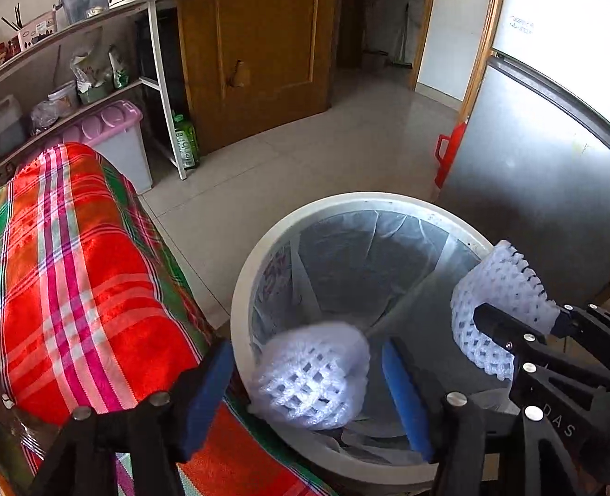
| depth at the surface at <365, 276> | 0.320 m |
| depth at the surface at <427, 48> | 1.699 m |
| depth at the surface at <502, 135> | 0.437 m |
